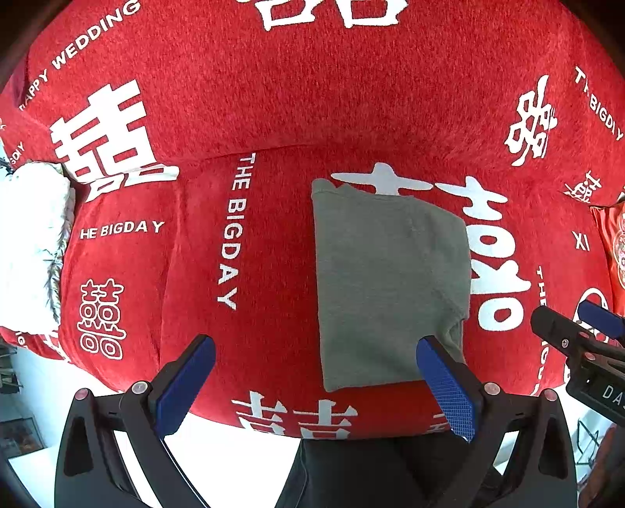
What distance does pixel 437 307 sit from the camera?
29.2 cm

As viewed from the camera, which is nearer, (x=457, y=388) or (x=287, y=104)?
(x=457, y=388)

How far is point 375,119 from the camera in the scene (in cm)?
31.3

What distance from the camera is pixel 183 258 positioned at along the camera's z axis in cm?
39.5

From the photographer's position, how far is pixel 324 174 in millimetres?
411

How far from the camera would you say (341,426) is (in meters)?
0.33

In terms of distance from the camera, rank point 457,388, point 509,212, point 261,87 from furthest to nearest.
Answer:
point 509,212, point 261,87, point 457,388

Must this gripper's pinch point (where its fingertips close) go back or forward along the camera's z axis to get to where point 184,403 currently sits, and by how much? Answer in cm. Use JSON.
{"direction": "back", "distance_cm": 5.1}

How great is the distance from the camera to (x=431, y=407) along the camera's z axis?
31.4 cm

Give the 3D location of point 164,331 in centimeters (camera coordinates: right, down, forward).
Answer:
(-27.4, 11.8, 37.3)

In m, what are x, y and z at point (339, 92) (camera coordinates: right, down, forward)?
(0.036, -0.246, 0.276)

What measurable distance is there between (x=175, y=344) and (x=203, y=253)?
0.17 meters

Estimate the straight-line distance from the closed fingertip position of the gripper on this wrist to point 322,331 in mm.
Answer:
181

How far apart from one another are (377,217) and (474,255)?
0.644ft

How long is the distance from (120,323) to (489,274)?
0.71 metres

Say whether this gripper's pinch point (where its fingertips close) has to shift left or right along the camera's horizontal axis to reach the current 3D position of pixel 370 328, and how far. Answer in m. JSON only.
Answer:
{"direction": "right", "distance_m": 0.071}

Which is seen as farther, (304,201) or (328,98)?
(304,201)

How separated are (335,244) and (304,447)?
37.5 cm

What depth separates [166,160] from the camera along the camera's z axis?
15.15 inches

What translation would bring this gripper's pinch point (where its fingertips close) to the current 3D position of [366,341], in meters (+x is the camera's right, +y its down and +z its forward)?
(0.067, 0.059, 0.158)

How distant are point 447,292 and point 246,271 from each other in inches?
11.73

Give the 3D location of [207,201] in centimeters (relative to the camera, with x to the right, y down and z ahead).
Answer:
(-20.3, -12.6, 42.1)

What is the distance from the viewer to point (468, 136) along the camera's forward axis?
1.003ft

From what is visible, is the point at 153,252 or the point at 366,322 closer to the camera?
the point at 366,322

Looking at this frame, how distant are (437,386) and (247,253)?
33.9cm

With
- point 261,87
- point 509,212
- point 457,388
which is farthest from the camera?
point 509,212

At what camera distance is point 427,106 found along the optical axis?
276 millimetres
